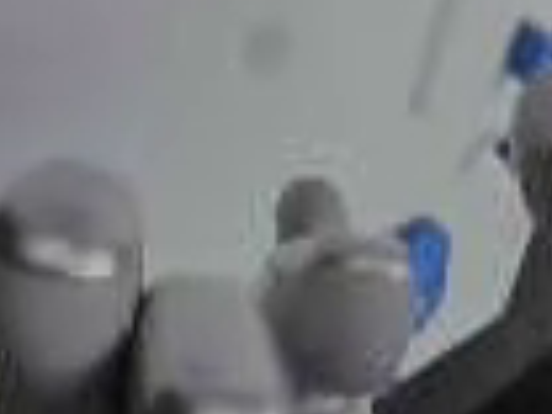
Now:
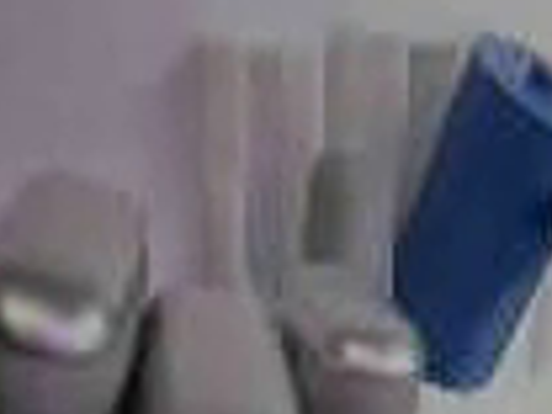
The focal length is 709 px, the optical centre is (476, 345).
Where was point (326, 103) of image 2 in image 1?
out of view
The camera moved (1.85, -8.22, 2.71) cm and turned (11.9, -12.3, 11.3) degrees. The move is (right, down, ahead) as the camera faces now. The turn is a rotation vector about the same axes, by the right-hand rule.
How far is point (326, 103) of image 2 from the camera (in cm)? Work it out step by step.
In image 1: out of view, so can't triangulate
Depth ~ 14.3 cm
